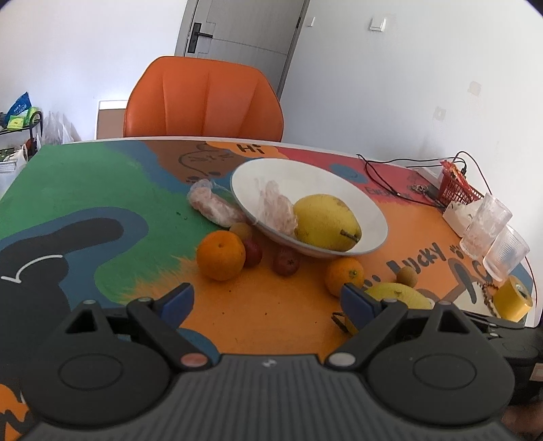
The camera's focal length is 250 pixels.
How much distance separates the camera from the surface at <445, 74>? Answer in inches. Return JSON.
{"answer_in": 27.4}
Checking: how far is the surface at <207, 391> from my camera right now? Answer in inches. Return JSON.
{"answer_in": 1.8}
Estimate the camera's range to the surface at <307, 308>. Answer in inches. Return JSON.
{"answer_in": 8.5}
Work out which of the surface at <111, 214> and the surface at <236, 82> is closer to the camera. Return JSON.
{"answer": "surface at <111, 214>"}
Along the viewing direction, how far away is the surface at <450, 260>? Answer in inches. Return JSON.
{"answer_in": 14.0}
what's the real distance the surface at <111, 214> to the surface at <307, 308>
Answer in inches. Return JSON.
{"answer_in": 9.0}
